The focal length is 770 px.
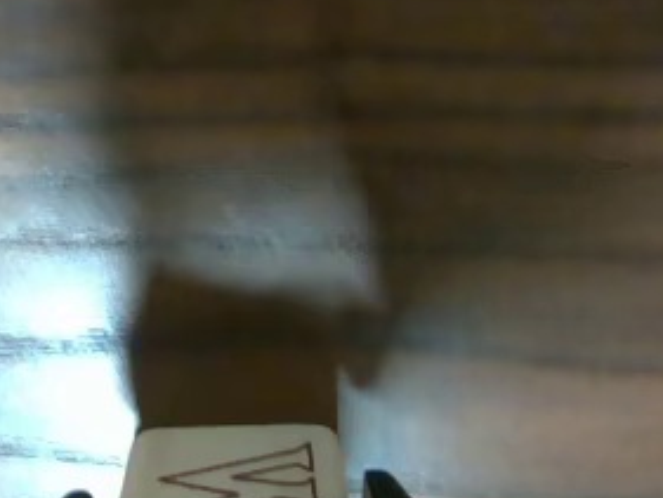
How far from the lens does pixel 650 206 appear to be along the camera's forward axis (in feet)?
0.34

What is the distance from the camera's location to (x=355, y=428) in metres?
0.11

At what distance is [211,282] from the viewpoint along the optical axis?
0.10 metres

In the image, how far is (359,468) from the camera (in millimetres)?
115

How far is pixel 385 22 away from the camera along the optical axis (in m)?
0.09

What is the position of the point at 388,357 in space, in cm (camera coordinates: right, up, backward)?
(0.7, -1.5, -10.8)

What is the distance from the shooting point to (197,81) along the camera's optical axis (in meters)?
0.09

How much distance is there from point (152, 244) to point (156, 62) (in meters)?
0.02

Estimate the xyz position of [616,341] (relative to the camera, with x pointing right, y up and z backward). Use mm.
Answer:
(38, -13, -110)

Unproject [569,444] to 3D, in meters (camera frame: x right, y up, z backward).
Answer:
(0.034, -0.028, -0.116)

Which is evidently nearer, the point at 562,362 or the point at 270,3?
the point at 270,3

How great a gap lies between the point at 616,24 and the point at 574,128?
0.01 meters

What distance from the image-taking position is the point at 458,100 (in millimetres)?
95

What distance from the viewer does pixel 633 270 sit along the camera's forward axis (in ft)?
0.35

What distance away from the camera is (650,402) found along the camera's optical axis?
114mm

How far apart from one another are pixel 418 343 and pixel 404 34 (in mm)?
41

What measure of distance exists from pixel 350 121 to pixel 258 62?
0.043ft

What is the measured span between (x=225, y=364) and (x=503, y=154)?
0.150 feet

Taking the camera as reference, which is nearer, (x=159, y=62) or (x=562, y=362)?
(x=159, y=62)
